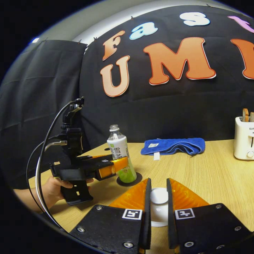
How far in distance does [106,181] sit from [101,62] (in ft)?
3.34

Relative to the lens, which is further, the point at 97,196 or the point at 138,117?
the point at 138,117

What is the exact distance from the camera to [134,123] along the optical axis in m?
0.75

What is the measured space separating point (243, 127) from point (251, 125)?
33mm

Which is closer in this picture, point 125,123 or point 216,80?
point 216,80

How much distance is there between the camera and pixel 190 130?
542mm

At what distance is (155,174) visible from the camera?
14.38 inches

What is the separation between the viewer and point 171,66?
496 mm

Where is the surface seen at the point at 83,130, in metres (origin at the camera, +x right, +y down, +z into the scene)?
(-0.470, 0.036, 1.130)

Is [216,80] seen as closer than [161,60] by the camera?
Yes

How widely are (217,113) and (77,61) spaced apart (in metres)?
1.51

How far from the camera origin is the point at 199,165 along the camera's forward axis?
332 mm

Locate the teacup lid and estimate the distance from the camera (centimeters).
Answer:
[159, 195], 10.4 centimeters

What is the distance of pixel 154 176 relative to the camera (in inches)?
13.89

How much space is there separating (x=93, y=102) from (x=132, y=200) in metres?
0.98

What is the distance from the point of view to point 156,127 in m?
0.67

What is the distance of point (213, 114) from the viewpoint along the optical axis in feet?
1.43

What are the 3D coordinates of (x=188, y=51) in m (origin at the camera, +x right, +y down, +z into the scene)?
(0.281, -0.469, 0.403)
